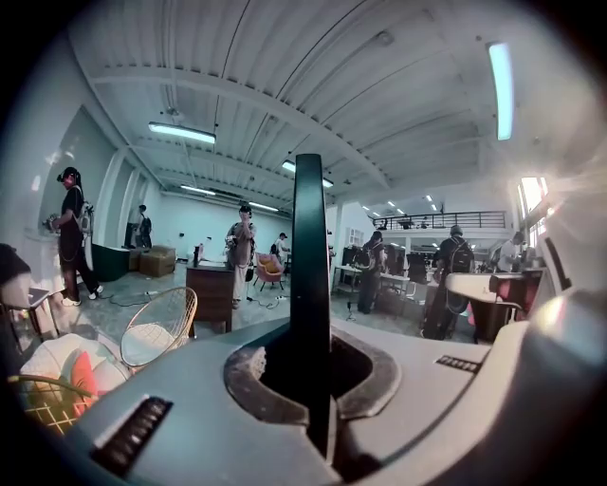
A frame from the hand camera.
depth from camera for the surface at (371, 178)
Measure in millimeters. 2919 mm.
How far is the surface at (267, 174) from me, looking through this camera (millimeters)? 3305 mm.
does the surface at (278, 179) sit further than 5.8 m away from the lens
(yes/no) No.
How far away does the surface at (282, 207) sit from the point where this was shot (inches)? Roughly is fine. 203 in.
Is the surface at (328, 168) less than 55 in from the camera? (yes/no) No.
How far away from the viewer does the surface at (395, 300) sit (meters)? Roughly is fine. 2.56 m.
